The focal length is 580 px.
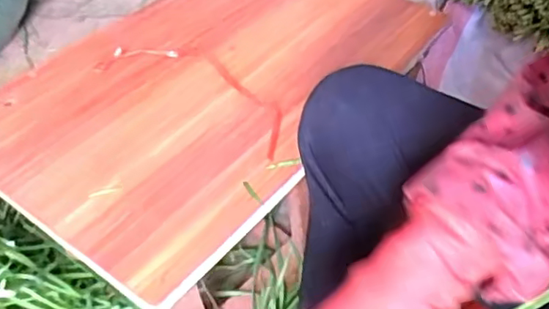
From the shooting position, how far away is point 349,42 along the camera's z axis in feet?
2.526

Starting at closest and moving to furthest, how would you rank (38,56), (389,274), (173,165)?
1. (389,274)
2. (173,165)
3. (38,56)

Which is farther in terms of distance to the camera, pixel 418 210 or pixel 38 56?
pixel 38 56

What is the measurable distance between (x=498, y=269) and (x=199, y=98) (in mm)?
475

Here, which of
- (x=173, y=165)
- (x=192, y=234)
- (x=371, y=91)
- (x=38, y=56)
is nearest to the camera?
(x=371, y=91)

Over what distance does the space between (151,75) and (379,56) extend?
0.289 meters

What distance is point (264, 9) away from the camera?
0.849 metres

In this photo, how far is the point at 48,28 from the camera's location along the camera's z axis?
4.366 feet

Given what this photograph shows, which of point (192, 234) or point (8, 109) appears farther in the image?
point (8, 109)

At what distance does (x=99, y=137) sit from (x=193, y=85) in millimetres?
122

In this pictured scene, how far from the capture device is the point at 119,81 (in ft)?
2.445

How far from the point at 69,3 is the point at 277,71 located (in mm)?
852

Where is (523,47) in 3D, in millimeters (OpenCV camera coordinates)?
(365, -156, 797)

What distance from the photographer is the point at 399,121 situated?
461 millimetres

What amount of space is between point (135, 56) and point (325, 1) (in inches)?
10.93

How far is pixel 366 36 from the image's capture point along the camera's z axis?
30.72 inches

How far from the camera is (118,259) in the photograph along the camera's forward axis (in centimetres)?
58.0

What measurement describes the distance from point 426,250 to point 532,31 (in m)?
0.558

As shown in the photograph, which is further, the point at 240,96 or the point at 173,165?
the point at 240,96

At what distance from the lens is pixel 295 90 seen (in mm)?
717

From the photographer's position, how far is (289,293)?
83.5 centimetres

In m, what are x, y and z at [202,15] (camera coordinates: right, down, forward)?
(-0.099, -0.198, 0.842)

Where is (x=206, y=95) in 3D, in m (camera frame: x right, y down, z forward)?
(-0.080, -0.072, 0.724)
